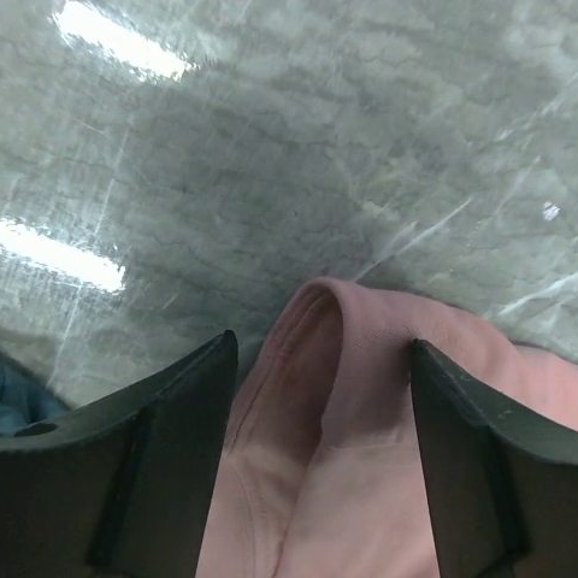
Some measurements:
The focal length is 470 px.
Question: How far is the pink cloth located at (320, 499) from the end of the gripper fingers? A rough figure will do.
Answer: Approximately 0.06 m.

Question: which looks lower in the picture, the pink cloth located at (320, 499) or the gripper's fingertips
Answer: The pink cloth located at (320, 499).

